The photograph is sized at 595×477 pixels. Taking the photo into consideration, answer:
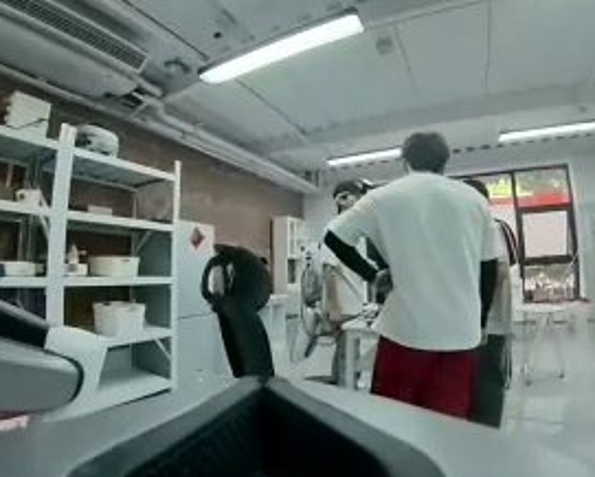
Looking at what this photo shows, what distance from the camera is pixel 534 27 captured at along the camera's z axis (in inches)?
84.84

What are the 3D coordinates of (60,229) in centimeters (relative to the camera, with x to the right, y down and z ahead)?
(-146.1, -4.2, 174.6)

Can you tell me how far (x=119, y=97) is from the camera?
267.7cm

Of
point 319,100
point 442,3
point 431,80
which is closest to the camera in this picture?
point 442,3

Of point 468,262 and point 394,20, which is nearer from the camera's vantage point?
point 468,262

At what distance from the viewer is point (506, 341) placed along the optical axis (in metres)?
1.659

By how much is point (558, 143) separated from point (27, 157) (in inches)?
261.01

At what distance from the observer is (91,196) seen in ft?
8.700

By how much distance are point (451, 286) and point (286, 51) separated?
175.6 cm

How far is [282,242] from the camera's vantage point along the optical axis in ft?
18.323

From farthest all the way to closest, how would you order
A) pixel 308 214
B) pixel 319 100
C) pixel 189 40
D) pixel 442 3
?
pixel 308 214
pixel 319 100
pixel 189 40
pixel 442 3

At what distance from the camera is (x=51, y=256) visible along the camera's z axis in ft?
5.551

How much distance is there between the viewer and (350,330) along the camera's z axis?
1857mm

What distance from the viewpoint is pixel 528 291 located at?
192.25 inches

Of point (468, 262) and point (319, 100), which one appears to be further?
point (319, 100)

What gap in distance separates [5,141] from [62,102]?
1.075 meters

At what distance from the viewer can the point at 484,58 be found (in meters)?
2.678

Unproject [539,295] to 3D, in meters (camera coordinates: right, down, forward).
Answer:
(3.885, 0.936, 4.788)

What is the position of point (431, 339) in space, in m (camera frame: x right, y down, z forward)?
(0.503, 0.377, 1.194)

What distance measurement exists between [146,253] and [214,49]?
6.325 ft

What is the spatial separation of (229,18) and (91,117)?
5.403 feet

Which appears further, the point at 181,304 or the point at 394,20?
the point at 181,304

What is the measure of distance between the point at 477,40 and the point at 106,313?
3.709 m
